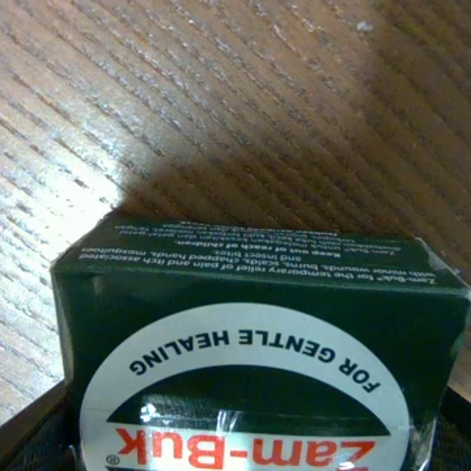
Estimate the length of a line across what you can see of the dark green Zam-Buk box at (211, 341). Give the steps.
True size ≈ 6.1 cm
Edge pixels: (60, 341), (461, 341)
Size in pixels = 461 - 60 = 401 px
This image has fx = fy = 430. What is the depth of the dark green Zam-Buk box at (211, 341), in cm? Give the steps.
Distance from the camera = focal length · true size / size in pixels = 430 · 6.1 / 401 = 6.5 cm
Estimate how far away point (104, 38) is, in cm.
7.4
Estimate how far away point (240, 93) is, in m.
0.076
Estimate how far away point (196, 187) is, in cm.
8.2
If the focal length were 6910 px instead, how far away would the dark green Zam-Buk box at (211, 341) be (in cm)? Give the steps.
Distance from the camera = focal length · true size / size in pixels = 6910 · 6.1 / 401 = 105.1 cm
